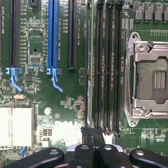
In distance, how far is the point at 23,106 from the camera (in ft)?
0.663

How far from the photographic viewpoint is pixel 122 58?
0.200 meters

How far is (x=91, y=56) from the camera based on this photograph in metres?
0.197

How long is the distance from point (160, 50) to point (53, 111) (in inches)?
5.19

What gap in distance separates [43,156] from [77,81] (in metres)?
0.116

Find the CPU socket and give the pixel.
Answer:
(161, 78)

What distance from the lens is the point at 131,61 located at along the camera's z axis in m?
0.199

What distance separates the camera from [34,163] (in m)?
0.088

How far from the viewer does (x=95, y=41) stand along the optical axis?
19.8cm

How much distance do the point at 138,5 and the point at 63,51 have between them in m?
0.096

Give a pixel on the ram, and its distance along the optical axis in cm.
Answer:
[89, 54], 19.9 cm

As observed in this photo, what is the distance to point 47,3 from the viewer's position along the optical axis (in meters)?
0.195

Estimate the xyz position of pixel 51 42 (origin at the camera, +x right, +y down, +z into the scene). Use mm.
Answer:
(-33, -43, 191)

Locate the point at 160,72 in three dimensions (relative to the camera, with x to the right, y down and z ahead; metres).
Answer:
(0.083, -0.013, 0.201)

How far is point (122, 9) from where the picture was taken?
197mm

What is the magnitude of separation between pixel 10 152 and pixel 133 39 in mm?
183
